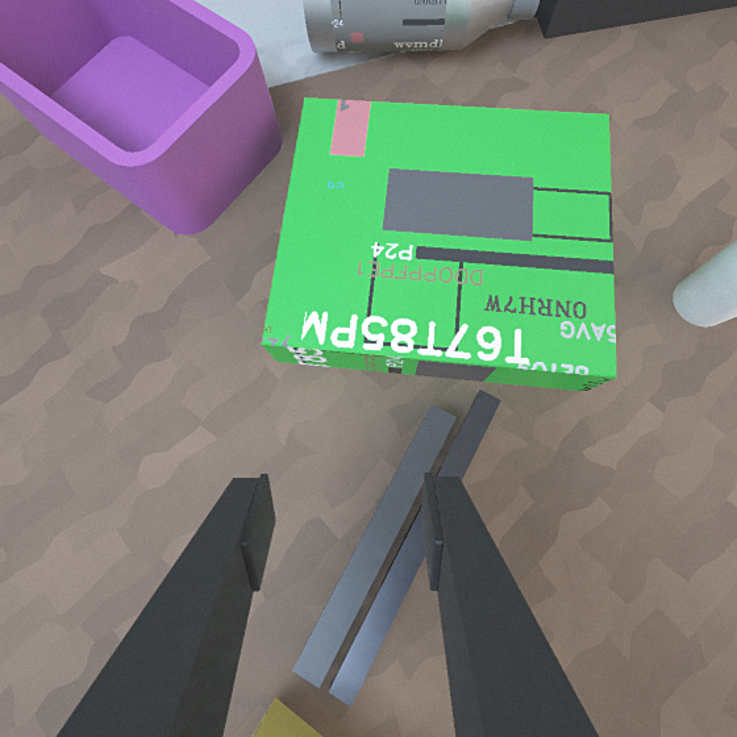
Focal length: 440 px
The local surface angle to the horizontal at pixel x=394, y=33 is 83°.
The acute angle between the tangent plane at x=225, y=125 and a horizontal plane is 90°.
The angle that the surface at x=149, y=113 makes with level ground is 0°.
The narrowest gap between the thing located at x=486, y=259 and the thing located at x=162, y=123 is 0.7 in.
